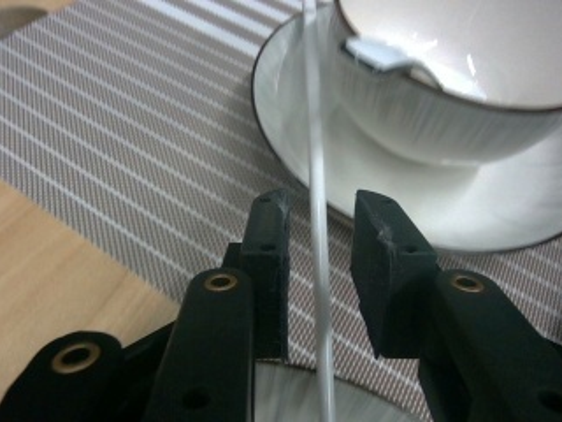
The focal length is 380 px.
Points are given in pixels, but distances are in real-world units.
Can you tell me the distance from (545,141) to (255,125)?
15.7 centimetres

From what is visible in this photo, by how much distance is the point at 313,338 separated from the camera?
0.503 ft

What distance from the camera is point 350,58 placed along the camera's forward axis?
109 millimetres

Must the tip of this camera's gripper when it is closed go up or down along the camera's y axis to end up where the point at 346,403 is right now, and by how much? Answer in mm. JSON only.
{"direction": "down", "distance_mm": 48}

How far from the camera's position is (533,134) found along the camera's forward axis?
0.141 metres

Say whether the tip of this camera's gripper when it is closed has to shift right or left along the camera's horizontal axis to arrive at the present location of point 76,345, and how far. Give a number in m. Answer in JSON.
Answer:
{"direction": "left", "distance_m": 0.044}

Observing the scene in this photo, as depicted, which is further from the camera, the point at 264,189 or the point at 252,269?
the point at 264,189

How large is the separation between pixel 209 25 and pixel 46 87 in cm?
11.0

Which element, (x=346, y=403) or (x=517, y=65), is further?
(x=517, y=65)

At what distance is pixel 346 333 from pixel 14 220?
153 millimetres

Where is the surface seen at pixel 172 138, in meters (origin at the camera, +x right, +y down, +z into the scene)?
(-0.057, -0.039, 0.204)

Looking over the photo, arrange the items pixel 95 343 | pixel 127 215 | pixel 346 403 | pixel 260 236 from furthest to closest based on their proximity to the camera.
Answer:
1. pixel 127 215
2. pixel 346 403
3. pixel 260 236
4. pixel 95 343

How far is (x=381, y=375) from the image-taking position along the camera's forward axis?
14.8 cm

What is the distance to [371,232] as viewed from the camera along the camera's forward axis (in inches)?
3.45

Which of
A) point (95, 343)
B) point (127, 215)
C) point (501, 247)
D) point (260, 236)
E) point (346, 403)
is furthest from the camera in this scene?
point (127, 215)

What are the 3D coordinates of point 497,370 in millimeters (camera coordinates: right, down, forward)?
(30, 22, 51)

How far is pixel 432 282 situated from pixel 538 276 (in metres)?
0.139

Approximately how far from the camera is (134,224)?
0.572 ft

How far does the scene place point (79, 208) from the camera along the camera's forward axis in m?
0.176

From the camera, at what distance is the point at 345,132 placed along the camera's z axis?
204mm

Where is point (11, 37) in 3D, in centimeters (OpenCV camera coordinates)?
(-16.6, -10.7, 23.6)

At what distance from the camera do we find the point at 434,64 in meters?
0.200

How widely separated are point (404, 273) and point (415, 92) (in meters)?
0.082

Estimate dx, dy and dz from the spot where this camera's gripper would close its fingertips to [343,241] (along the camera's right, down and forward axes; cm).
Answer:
(1.8, 0.7, 6.5)

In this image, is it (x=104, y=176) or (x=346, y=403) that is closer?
(x=346, y=403)

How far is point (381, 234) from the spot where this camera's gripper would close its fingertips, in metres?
0.033

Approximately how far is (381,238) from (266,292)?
27mm
